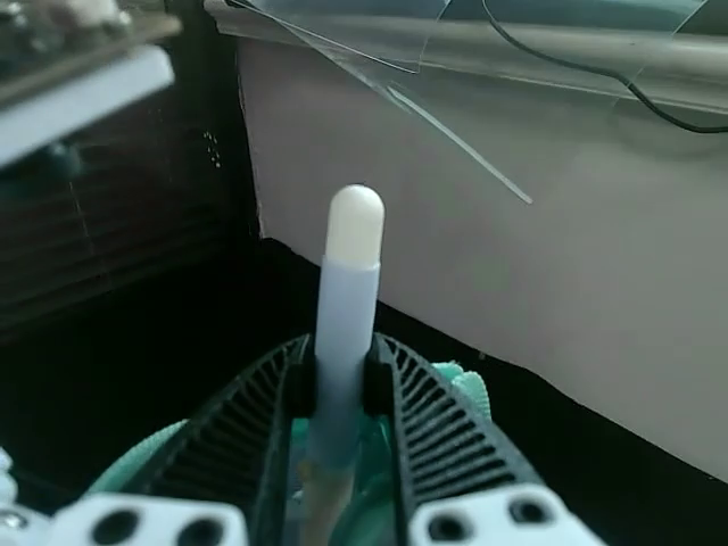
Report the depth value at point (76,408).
46.2 cm

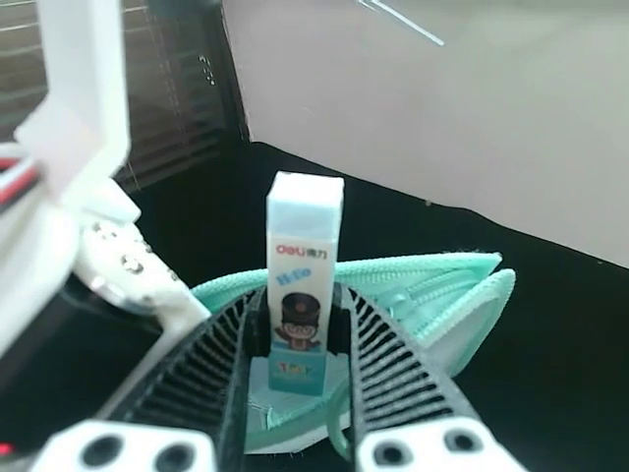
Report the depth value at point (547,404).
33.0 cm

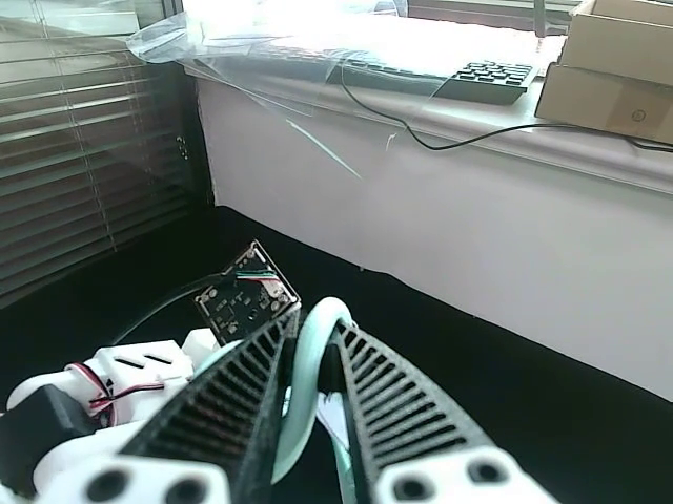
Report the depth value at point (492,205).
53.6 cm

